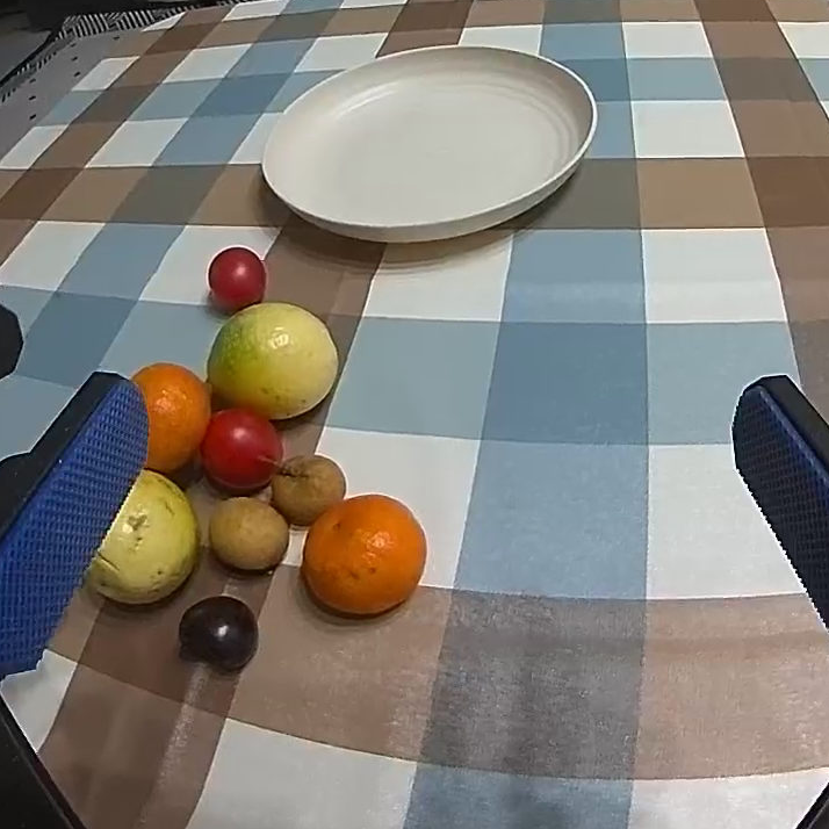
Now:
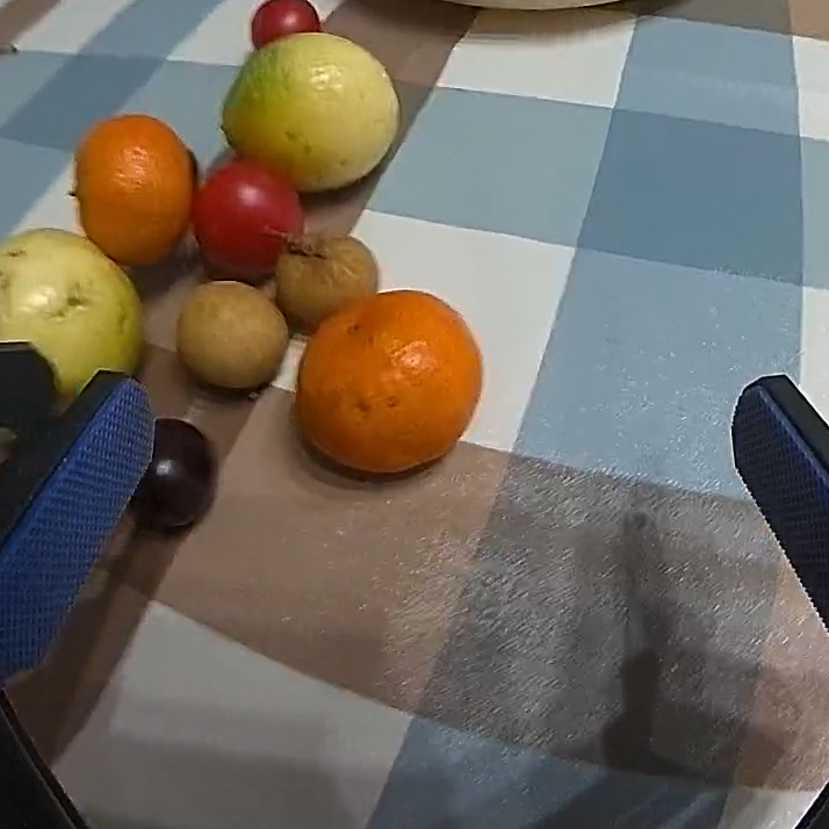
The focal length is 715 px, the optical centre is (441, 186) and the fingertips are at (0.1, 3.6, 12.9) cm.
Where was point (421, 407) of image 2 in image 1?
[390, 572]
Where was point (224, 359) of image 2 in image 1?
[249, 554]
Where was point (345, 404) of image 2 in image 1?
[341, 576]
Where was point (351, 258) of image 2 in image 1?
[325, 474]
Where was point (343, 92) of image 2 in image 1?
[296, 354]
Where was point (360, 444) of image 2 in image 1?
[352, 597]
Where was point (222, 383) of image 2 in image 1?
[247, 567]
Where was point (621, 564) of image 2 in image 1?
[538, 651]
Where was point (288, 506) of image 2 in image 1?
[307, 642]
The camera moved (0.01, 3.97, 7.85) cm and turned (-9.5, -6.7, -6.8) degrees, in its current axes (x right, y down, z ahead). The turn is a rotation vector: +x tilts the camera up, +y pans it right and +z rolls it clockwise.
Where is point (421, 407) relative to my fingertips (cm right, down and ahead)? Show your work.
In image 1: (390, 572)
Lens distortion: too large to triangulate
Depth by eye ≈ 13.7 cm
Right of the camera ≈ -0.4 cm
Down from the camera ≈ 4.4 cm
From the fingertips = (right, down, depth) − fingertips = (-0.4, 4.4, 13.7) − (0.1, 3.6, 12.9) = (-0.5, 0.8, 0.8) cm
Is that point where the fingertips would close? maybe
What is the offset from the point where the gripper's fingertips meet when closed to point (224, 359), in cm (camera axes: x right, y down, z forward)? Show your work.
In image 1: (249, 554)
Lens distortion: too large to triangulate
Depth by eye ≈ 16.1 cm
Right of the camera ≈ -5.1 cm
Down from the camera ≈ 4.1 cm
From the fingertips = (right, down, depth) − fingertips = (-5.1, 4.1, 16.1) − (0.1, 3.6, 12.9) = (-5.2, 0.5, 3.2) cm
Is that point where the fingertips would close? no
